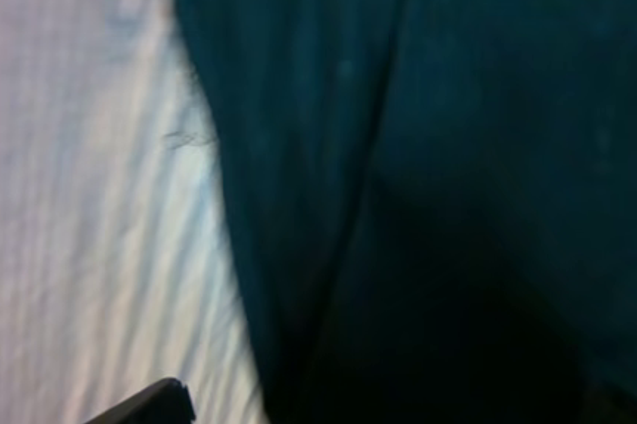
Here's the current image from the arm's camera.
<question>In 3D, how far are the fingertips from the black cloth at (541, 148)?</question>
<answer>7.3 cm.</answer>
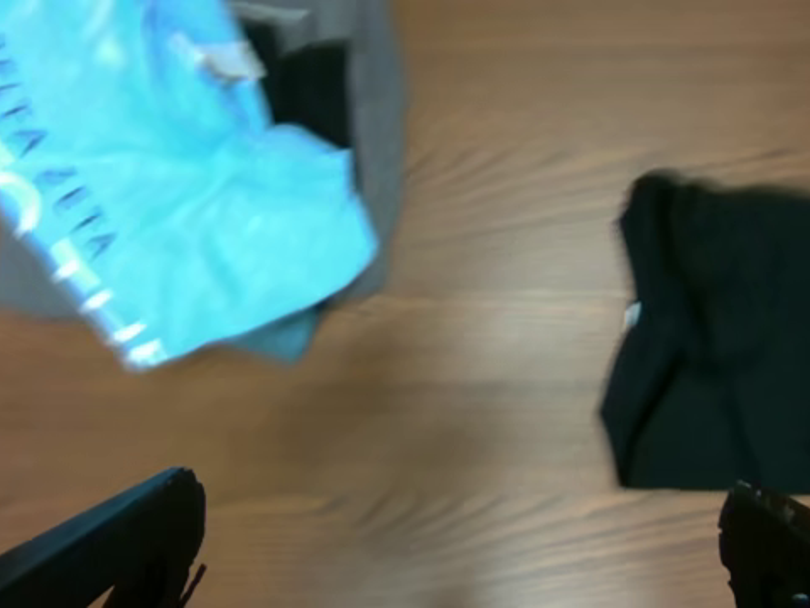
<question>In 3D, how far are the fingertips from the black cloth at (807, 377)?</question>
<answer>43.8 cm.</answer>
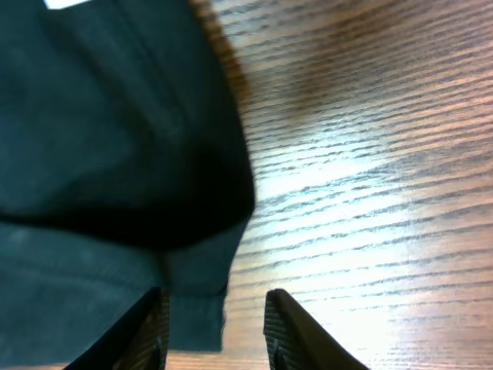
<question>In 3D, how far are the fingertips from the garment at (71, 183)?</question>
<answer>8.7 cm.</answer>
